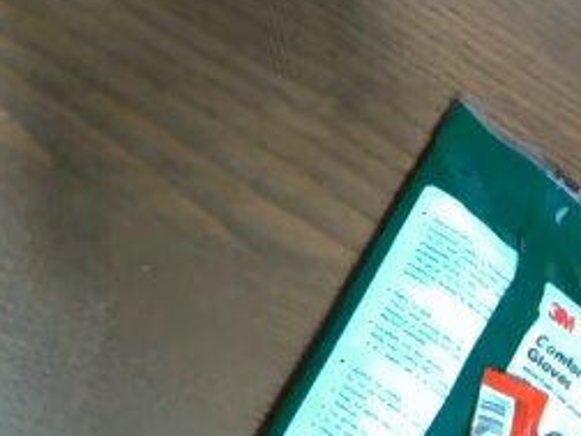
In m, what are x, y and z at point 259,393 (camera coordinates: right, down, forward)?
(-0.012, 0.067, 0.287)

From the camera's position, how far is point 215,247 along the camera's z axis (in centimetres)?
28.4

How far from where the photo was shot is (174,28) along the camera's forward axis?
28.5 centimetres

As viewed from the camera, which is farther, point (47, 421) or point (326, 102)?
point (326, 102)

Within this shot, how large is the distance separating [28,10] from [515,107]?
8.31 inches

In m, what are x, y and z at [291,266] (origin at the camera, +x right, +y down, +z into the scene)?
(0.000, 0.019, 0.295)

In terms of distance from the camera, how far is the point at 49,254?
0.262m

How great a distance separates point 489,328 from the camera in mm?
309

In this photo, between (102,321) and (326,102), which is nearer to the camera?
(102,321)

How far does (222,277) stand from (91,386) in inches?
2.42

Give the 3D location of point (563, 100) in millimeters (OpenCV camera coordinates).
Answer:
(127, -55, 351)

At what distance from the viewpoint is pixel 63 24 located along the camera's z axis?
0.269 metres

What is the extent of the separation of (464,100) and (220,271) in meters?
0.134

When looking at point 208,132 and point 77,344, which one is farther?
point 208,132

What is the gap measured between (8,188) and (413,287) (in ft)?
0.516

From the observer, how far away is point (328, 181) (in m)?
0.304

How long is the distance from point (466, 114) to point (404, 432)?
135 millimetres

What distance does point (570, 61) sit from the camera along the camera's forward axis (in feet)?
1.162

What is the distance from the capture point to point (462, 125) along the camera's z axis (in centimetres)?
32.2

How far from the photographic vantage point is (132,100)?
277mm

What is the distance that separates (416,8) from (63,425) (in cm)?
22.1
